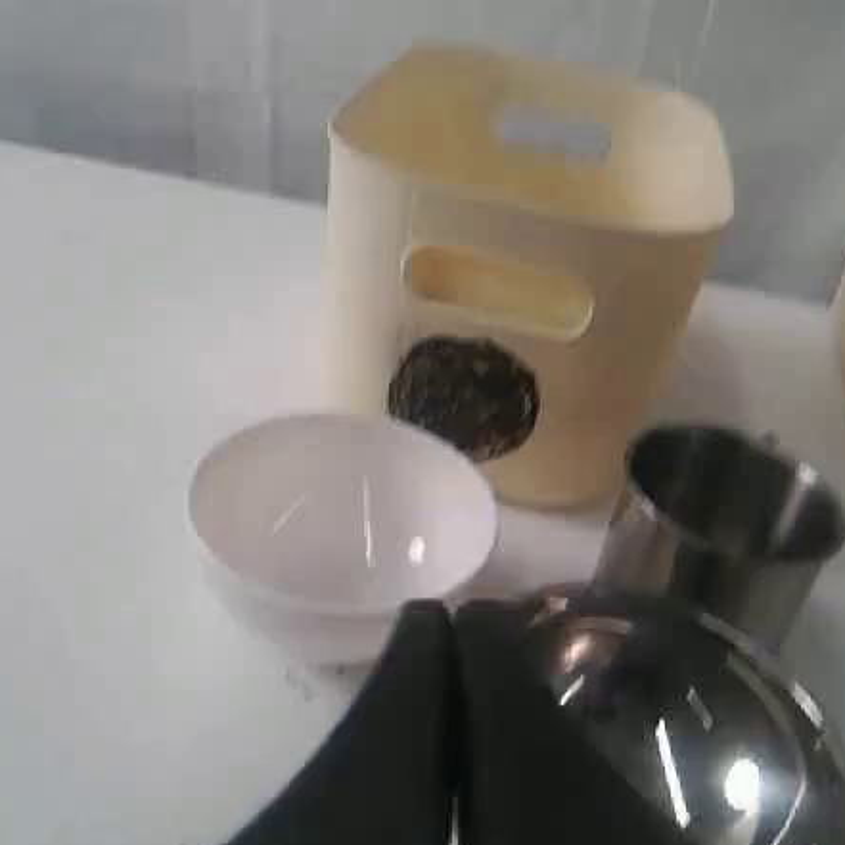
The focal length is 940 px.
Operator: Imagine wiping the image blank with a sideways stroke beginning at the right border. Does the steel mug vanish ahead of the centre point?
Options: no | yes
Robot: yes
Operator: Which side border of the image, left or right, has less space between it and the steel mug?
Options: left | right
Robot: right
